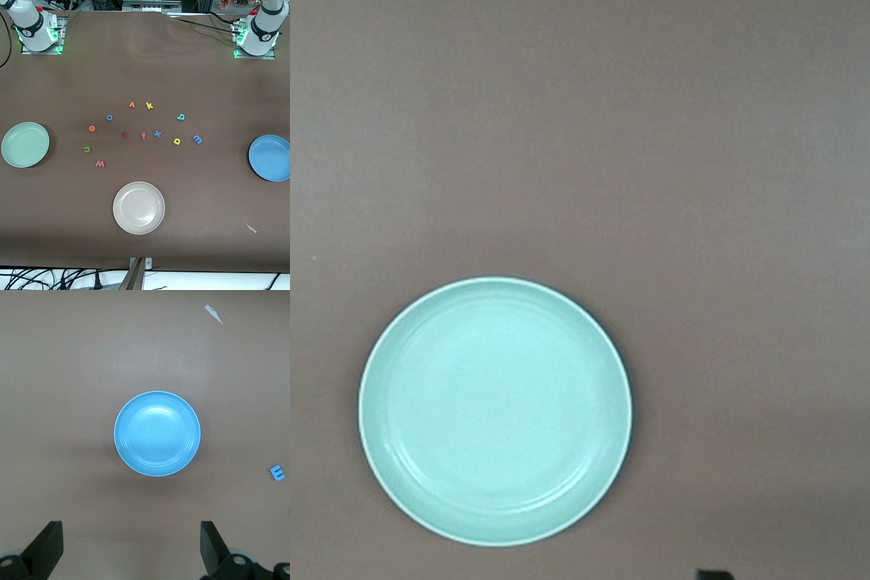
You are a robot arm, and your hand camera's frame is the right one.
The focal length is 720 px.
[request] Tell me if the green plate at (494,411) would slide into a 10 centimetres opening without touching the sides.
[reply] No.
[request] Give the depth of the green plate at (494,411) relative to the camera.
[reply] Approx. 54.3 centimetres.
